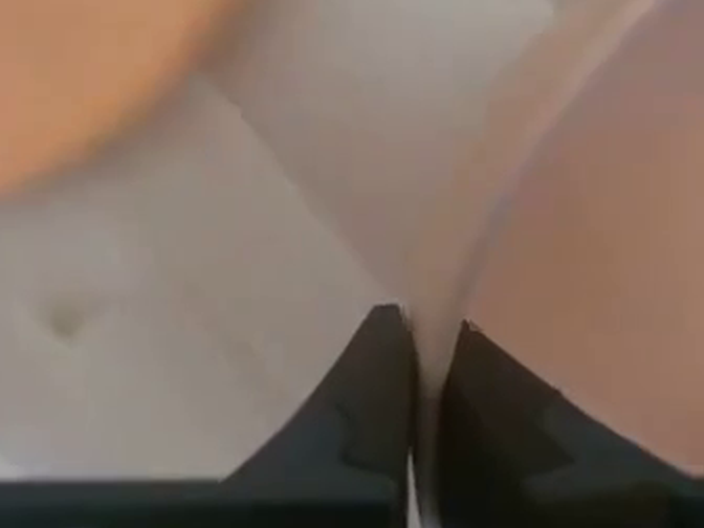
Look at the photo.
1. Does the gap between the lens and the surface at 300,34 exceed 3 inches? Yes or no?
Yes.
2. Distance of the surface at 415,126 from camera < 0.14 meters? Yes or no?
No.
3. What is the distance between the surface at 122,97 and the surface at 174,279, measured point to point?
The surface at 174,279 lies at a distance from the surface at 122,97 of about 61 millimeters.
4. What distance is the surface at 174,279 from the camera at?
The camera sees the surface at 174,279 at a depth of 217 millimeters.
